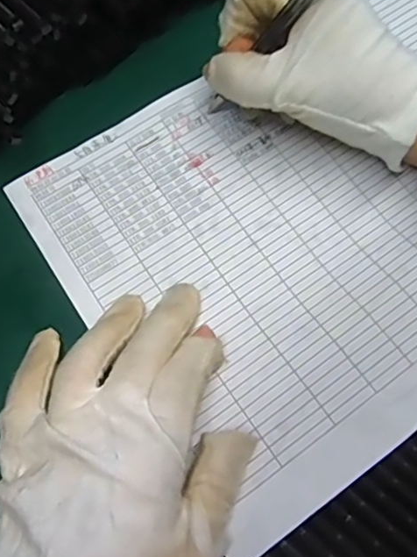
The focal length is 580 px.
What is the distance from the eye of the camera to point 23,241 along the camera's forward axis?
287mm

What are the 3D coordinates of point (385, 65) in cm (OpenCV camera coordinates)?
(7.7, -9.3, 24.2)

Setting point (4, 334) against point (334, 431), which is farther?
point (4, 334)

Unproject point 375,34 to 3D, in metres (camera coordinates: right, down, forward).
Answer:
(0.074, -0.108, 0.244)

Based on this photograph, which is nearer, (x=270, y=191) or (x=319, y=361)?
(x=319, y=361)

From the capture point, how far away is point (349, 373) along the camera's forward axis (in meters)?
0.253

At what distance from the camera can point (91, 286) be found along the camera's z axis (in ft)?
0.913

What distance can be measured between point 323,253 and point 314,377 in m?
0.061

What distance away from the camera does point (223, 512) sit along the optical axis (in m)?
0.223

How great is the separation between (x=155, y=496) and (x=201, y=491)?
0.024 meters

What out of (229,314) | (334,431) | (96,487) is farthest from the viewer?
(229,314)

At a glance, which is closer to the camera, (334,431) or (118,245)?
(334,431)

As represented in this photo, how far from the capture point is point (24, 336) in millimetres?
272

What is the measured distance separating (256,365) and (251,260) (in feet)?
0.168

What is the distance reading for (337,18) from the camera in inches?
9.45

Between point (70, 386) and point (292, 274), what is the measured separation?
11.4 centimetres

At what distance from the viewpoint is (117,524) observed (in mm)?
197

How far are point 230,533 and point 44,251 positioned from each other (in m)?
0.152

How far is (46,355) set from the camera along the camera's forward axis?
260 millimetres

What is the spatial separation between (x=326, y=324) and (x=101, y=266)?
0.110 metres

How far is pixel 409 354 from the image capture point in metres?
0.253

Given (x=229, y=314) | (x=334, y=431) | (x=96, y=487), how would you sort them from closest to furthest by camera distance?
(x=96, y=487) → (x=334, y=431) → (x=229, y=314)

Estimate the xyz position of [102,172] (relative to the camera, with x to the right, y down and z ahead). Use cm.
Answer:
(-5.4, -5.6, 29.7)
